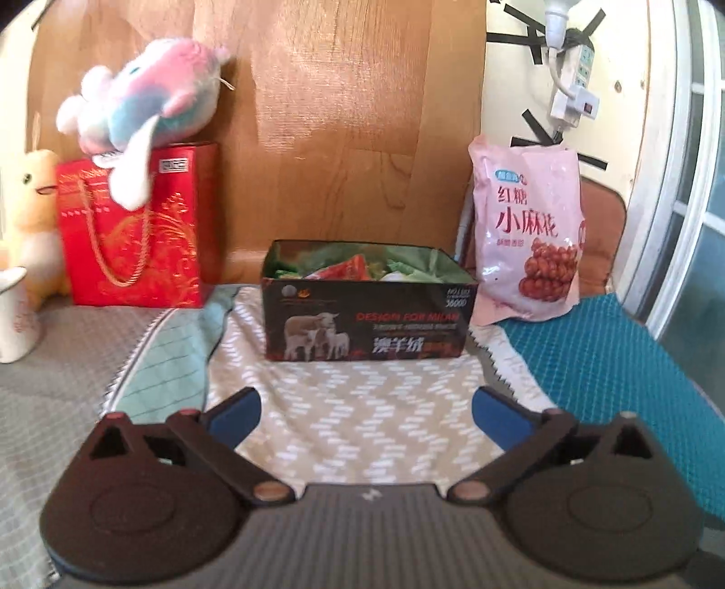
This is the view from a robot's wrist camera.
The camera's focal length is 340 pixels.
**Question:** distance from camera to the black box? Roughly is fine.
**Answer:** 295 millimetres

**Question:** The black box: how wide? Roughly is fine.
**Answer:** 198 millimetres

